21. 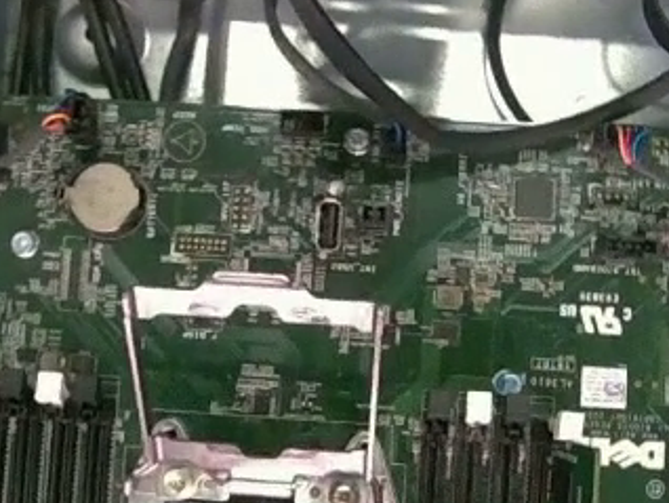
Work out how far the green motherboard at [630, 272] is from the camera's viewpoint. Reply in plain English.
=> Maybe 9.3 in.
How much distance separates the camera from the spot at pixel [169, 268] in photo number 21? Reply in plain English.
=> Its depth is about 9.5 in.
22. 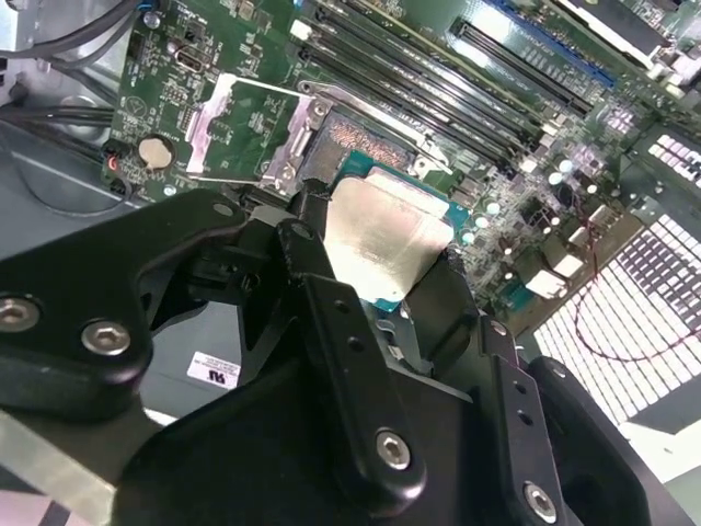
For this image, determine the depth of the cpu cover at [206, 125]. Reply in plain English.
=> Estimated at 8.6 in.
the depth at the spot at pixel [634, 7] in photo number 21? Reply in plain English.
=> Estimated at 10.3 in.
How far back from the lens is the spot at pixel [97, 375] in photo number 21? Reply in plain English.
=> 8.8 in from the camera.
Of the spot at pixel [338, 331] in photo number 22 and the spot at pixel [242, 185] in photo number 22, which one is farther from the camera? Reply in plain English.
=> The spot at pixel [242, 185] in photo number 22 is further away.
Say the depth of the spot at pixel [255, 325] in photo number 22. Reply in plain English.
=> The spot at pixel [255, 325] in photo number 22 sits about 4.1 in away.
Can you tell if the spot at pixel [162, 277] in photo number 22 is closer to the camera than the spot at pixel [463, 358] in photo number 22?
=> Yes
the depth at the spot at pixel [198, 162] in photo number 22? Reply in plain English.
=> Roughly 9.0 in.
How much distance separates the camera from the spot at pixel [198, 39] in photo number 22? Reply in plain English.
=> Looks like 9.2 in.
